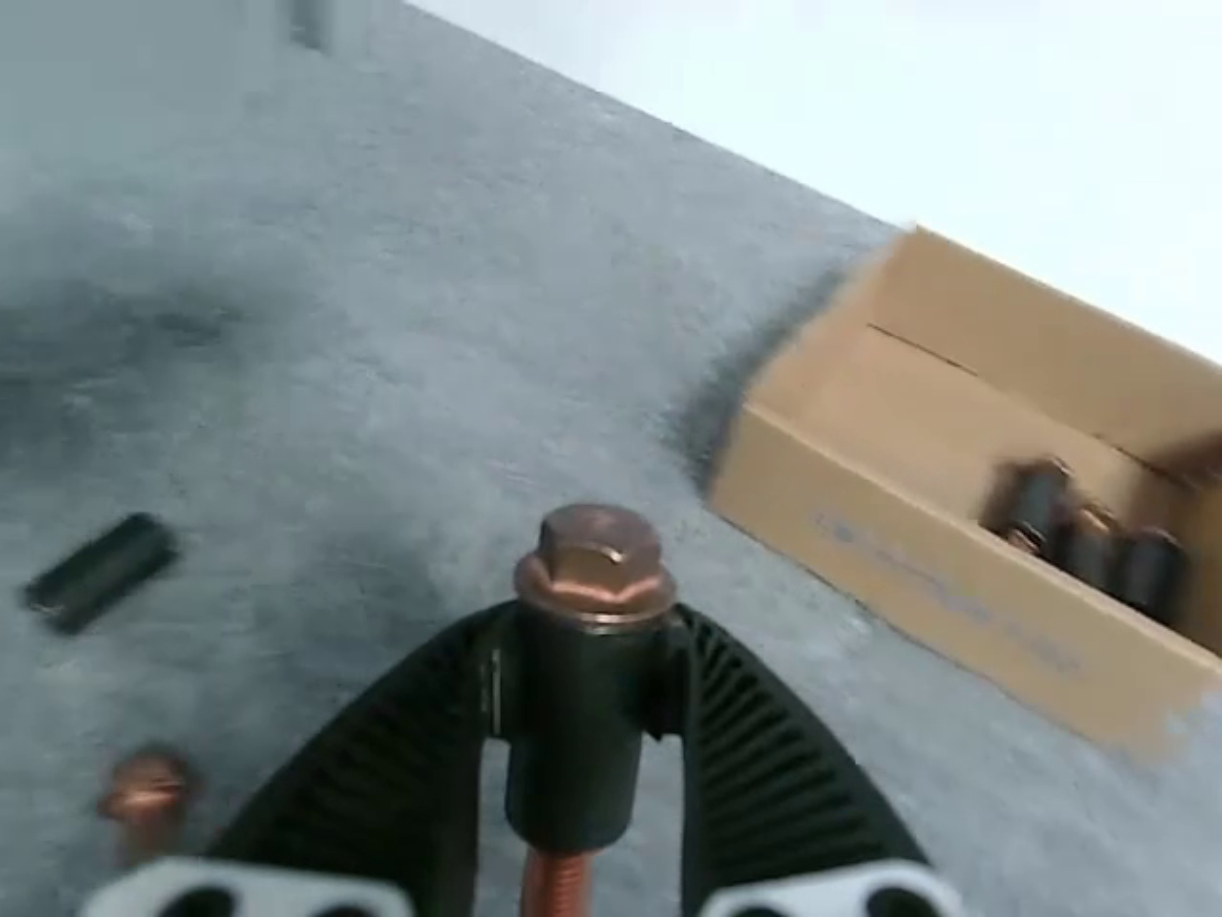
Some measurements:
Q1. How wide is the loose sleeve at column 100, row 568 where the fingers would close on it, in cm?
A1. 2 centimetres or so.

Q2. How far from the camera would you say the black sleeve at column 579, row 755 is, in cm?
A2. It's roughly 12 centimetres from the lens.

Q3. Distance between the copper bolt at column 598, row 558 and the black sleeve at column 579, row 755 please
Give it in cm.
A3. I get 3 centimetres.

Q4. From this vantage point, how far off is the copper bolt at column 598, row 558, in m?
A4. About 0.11 metres from the camera.

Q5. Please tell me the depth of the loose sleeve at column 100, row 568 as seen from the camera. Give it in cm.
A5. The depth is 23 centimetres.

